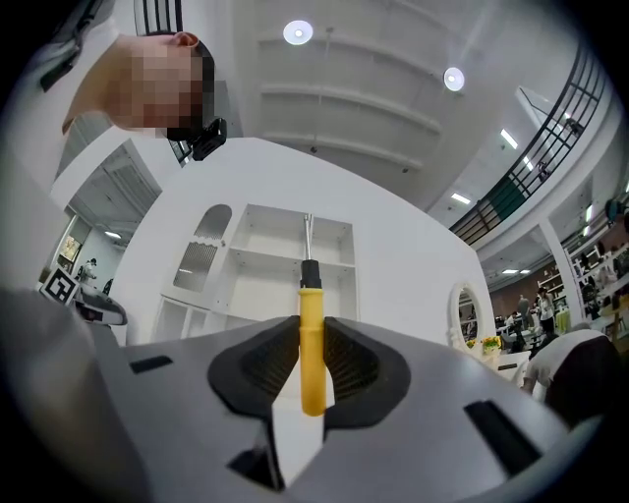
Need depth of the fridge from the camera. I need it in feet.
I can't find the fridge in this picture.
The surface at x=403, y=193 or the screwdriver, which one's closer?
the screwdriver
